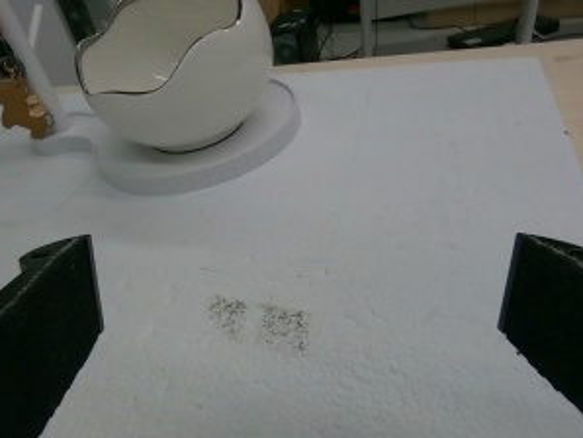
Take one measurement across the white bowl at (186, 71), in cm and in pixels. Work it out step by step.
Actual size ≈ 12.9 cm
Edges: (79, 76), (269, 76)
Apparent size = 269 - 79 = 190 px
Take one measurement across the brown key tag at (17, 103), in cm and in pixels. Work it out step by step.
Actual size ≈ 3.1 cm
Edges: (3, 113), (32, 94)
Apparent size = sqrt((32 - 3)^2 + (113 - 94)^2) = 35 px
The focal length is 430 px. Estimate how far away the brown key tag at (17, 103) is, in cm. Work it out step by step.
Distance from the camera = focal length * actual size / apparent size = 430 * 3.1 / 35 = 38.1 cm
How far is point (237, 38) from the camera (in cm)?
25.1
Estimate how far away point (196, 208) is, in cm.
27.3
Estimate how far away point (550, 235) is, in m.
0.196
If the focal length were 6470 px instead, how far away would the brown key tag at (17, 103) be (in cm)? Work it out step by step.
Distance from the camera = focal length * actual size / apparent size = 6470 * 3.1 / 35 = 573.1 cm
